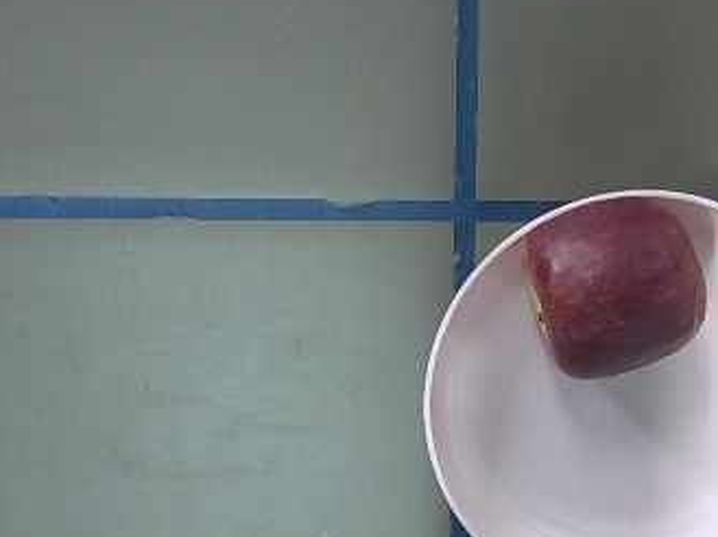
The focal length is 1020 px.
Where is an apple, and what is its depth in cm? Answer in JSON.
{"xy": [616, 280], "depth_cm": 40.3}
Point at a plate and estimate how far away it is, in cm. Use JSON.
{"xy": [640, 487], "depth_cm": 50.1}
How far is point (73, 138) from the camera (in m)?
0.47
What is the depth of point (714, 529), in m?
0.50
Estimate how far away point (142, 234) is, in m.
0.47
